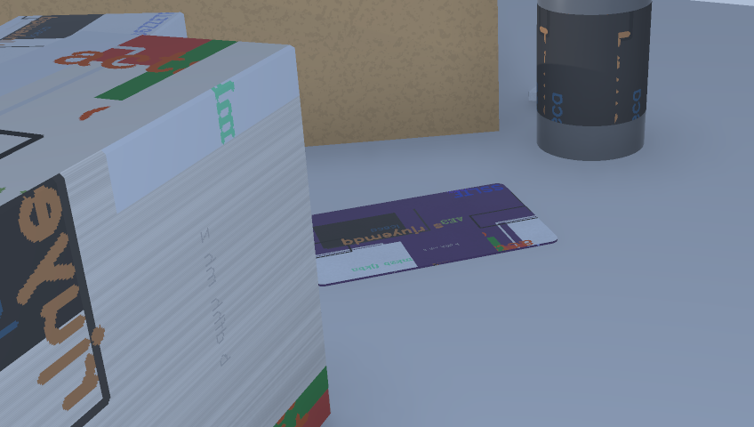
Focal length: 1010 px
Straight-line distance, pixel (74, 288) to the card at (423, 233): 201 mm.
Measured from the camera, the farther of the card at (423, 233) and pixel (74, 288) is the card at (423, 233).
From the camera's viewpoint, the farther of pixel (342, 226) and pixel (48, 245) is pixel (342, 226).
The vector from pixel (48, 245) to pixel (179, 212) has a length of 35 mm.
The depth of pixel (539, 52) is 408 mm.
